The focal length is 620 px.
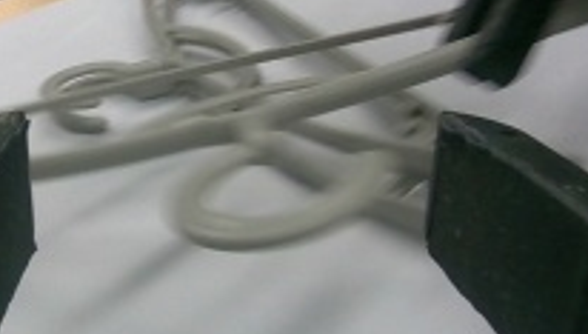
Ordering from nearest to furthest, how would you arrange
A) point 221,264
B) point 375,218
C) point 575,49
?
point 221,264, point 375,218, point 575,49

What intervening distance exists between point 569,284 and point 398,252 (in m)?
0.220

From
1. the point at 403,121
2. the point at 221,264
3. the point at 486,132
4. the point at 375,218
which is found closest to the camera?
the point at 486,132

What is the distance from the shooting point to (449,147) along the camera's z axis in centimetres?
10.2

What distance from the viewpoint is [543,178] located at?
8.4cm

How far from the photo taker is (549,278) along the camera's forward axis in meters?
0.082

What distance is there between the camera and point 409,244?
30.2 cm

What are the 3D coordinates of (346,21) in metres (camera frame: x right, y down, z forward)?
(0.040, -0.116, 0.499)

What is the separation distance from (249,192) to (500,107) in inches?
6.88

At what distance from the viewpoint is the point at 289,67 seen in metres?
0.433

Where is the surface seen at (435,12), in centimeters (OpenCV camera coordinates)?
(11.1, -12.5, 51.6)

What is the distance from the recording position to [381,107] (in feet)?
1.270

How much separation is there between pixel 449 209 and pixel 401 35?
0.392 metres

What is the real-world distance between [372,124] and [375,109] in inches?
0.59

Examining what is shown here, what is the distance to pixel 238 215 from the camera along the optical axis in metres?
0.306

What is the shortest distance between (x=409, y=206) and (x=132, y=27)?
28.3cm

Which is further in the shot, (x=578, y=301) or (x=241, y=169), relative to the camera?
(x=241, y=169)

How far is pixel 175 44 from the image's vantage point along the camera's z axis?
43.4 centimetres

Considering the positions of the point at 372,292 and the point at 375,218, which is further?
the point at 375,218

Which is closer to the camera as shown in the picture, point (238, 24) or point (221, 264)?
point (221, 264)

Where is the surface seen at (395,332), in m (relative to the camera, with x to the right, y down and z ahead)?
(0.038, 0.064, 0.261)

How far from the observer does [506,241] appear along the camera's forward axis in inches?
3.55

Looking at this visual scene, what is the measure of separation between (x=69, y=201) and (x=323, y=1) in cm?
30.7
